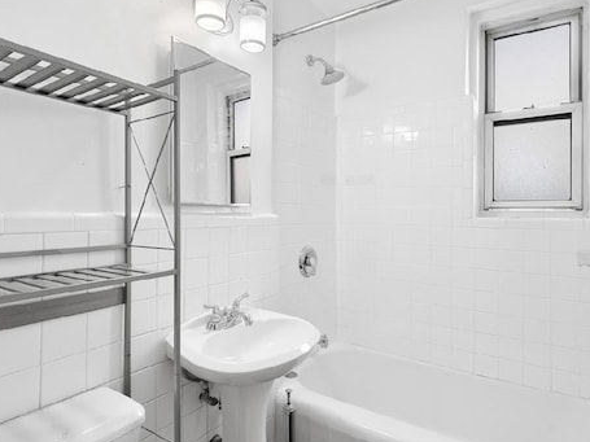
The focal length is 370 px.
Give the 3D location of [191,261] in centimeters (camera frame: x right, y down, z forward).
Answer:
(-37, 14, 132)

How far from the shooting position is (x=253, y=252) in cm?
162

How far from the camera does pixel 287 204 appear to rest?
6.20 ft

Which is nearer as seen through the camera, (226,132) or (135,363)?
(135,363)

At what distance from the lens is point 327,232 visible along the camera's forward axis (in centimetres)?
226

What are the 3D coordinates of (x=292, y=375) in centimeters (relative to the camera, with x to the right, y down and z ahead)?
(-1, 71, 169)

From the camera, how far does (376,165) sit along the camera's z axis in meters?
2.22

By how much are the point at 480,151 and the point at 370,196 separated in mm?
640

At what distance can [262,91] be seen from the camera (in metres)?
1.69

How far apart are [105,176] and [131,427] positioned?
2.21 feet

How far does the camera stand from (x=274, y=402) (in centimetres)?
165

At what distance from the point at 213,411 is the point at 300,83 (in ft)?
5.38

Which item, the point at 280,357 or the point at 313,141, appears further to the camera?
the point at 313,141

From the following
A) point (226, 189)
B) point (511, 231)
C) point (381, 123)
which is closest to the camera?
point (226, 189)

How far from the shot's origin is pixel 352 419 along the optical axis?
137cm

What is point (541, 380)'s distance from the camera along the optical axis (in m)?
1.76

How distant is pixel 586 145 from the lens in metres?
1.78

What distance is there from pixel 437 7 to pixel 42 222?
215 centimetres

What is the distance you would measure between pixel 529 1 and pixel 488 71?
349 millimetres

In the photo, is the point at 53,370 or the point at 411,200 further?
the point at 411,200

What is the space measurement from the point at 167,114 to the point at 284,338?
2.95ft

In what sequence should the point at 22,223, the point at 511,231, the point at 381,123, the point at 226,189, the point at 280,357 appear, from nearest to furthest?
the point at 22,223 < the point at 280,357 < the point at 226,189 < the point at 511,231 < the point at 381,123

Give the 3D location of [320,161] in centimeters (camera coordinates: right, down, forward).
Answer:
(15, -36, 219)
